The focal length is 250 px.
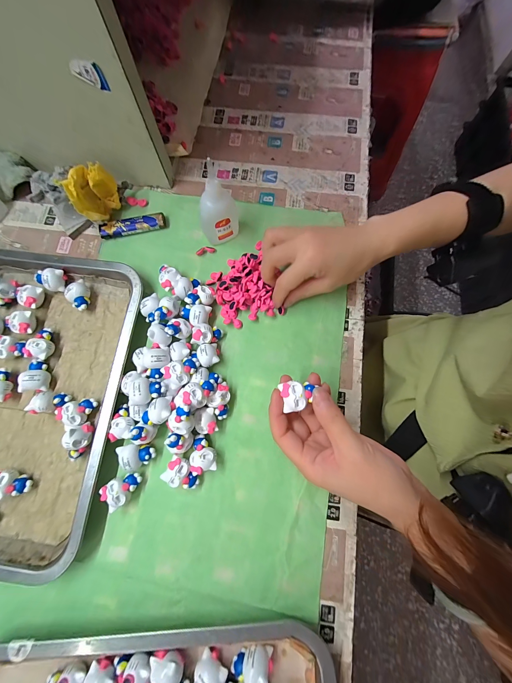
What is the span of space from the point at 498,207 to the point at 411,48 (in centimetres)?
88.4

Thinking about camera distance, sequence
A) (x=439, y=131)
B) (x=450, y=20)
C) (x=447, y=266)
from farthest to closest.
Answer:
(x=439, y=131)
(x=450, y=20)
(x=447, y=266)

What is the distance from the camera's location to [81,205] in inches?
10.99

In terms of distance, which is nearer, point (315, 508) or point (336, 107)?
point (315, 508)

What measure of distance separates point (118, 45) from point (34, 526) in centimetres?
43.4

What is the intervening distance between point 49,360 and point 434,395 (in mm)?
439

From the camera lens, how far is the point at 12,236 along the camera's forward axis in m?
0.32

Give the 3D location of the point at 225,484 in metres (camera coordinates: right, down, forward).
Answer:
(-0.031, 0.144, 0.252)

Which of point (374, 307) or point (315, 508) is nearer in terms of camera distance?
point (315, 508)

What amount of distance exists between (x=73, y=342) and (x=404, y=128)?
1285mm

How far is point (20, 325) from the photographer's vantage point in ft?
0.89

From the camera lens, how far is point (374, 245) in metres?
0.25

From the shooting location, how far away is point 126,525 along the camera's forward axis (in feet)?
0.80

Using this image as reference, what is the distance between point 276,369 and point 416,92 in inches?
45.19

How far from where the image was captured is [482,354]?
0.859ft

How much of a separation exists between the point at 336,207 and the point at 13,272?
407mm

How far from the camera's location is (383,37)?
71.1 centimetres

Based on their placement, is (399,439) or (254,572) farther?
(399,439)

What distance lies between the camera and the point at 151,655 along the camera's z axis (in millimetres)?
206

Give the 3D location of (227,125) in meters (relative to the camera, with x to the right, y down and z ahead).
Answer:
(-0.041, -0.311, 0.362)

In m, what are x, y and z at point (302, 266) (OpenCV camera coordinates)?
(0.044, -0.071, 0.237)

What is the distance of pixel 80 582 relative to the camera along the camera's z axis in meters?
0.23

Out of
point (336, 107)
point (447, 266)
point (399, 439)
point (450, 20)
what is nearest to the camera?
point (447, 266)
